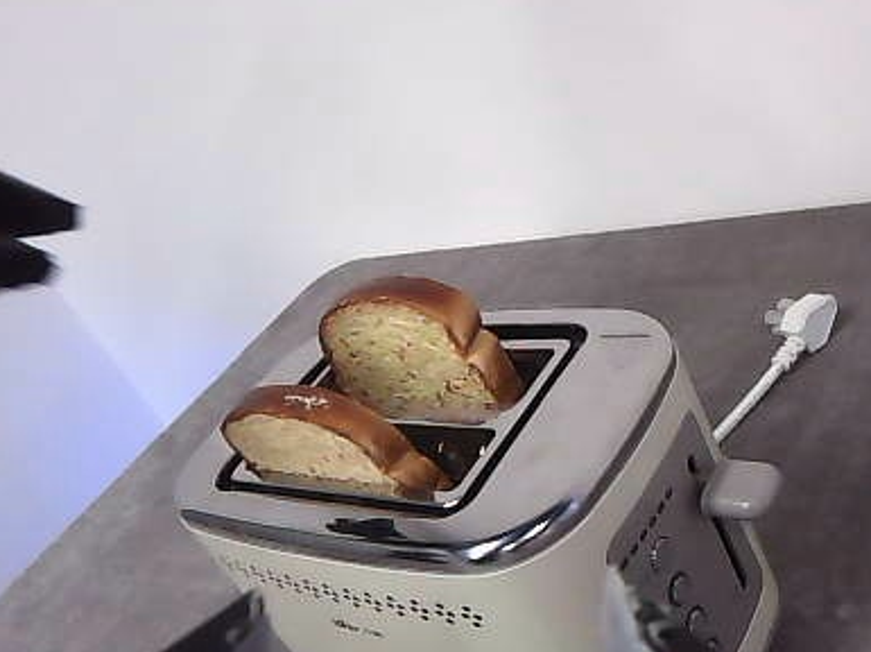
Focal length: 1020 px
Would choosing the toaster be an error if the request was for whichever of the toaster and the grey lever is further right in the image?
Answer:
Yes.
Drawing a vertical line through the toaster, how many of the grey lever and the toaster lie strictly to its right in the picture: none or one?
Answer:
One.
